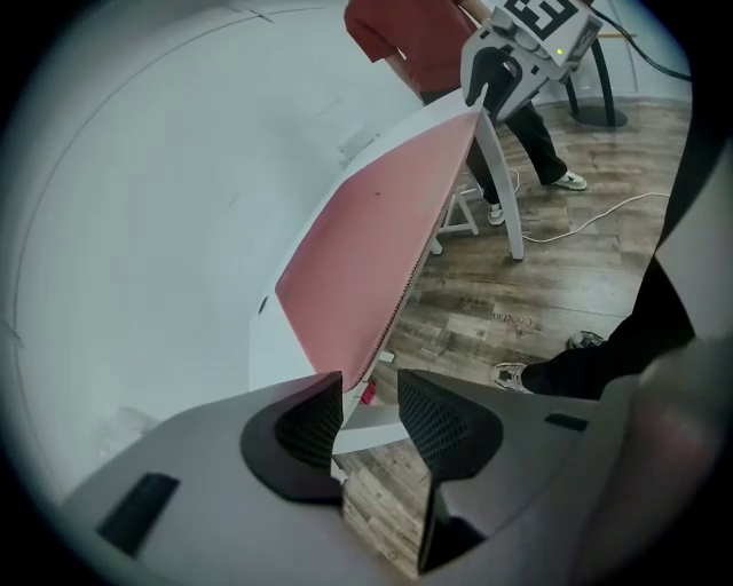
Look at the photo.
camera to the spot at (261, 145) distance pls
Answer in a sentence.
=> The spot at (261, 145) is at a depth of 0.573 m.
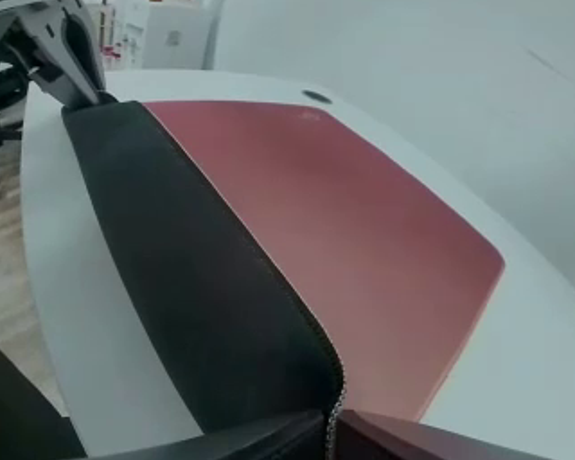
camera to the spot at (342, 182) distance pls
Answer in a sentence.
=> The spot at (342, 182) is at a depth of 0.275 m.
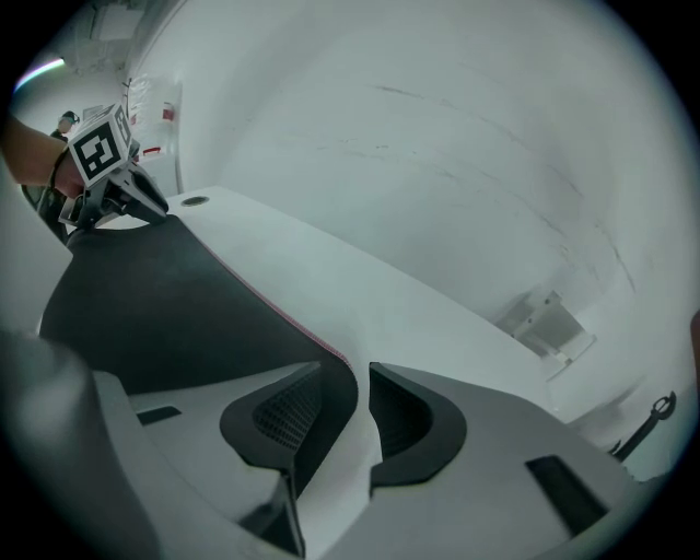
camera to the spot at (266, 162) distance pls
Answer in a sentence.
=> The spot at (266, 162) is at a depth of 0.401 m.
